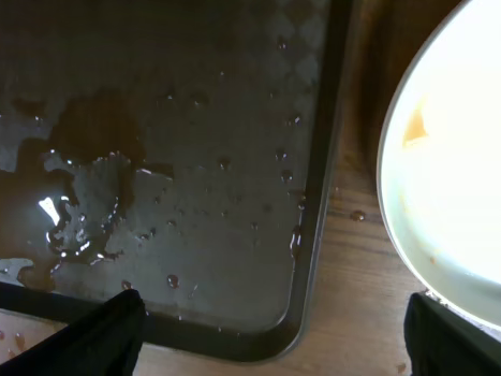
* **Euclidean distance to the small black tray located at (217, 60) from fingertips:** 13.6 cm
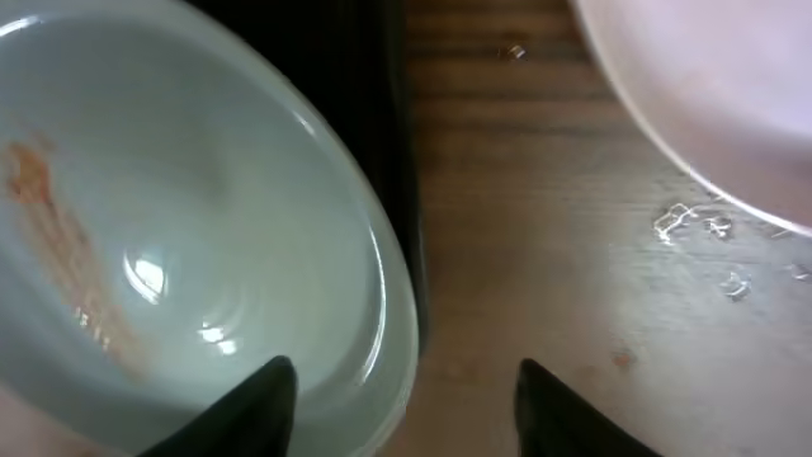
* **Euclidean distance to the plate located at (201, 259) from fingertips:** 9.1 cm
